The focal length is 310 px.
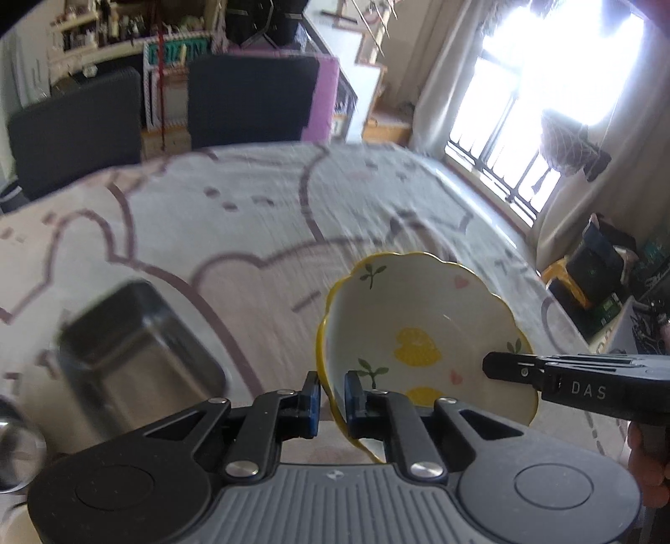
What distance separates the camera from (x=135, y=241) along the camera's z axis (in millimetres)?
303

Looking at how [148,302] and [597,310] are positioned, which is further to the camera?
[597,310]

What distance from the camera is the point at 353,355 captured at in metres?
0.181

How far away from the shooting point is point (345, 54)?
1592 millimetres

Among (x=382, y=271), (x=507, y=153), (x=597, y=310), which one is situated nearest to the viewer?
(x=382, y=271)

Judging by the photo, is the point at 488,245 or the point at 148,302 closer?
the point at 148,302

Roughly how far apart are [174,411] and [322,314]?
0.164m

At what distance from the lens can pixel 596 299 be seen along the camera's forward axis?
129.2 centimetres

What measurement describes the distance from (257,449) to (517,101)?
110.48 inches

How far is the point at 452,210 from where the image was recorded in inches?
18.94

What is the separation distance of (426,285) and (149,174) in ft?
1.385

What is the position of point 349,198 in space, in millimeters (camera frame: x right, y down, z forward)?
(22, -153, 431)

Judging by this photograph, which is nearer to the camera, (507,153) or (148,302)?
(148,302)

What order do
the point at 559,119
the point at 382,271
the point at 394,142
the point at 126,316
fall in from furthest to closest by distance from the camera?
the point at 394,142 > the point at 559,119 > the point at 126,316 > the point at 382,271

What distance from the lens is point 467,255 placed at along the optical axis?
1.357ft

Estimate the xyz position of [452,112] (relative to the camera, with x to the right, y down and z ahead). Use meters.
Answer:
(1.024, -1.674, 2.203)

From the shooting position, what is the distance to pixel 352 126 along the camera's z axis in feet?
7.025

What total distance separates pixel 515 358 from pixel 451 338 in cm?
4.6

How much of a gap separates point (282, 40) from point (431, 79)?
1.395 m

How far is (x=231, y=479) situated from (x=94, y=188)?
1.597 feet

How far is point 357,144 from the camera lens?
55.6 cm

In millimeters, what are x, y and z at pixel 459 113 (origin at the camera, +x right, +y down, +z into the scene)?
(1151, -1759, 2299)

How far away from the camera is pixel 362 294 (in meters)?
0.191
